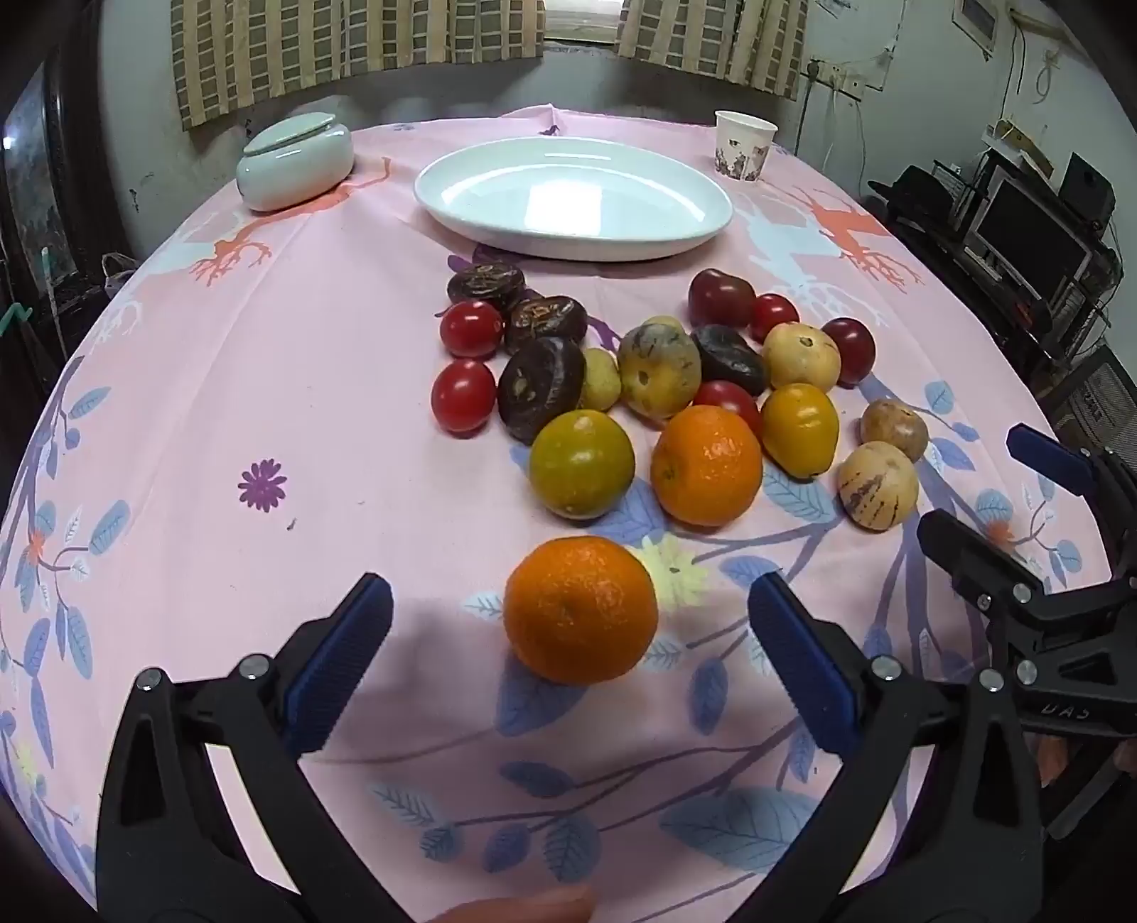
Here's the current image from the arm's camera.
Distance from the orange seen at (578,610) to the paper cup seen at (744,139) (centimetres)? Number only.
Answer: 48.6
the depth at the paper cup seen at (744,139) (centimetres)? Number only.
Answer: 35.4
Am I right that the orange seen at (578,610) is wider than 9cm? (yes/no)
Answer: No.
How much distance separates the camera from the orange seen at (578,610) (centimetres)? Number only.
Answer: 11.1
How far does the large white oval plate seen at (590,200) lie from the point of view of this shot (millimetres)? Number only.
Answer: 330
